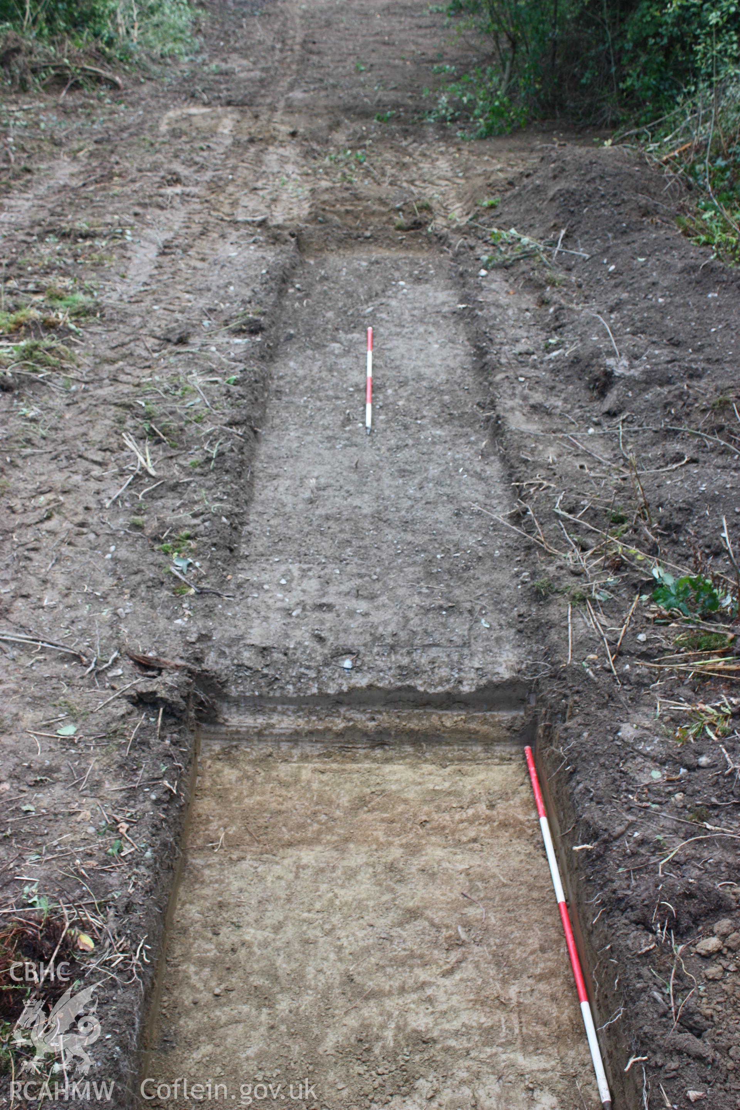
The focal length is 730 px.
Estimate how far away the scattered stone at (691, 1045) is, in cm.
210.0
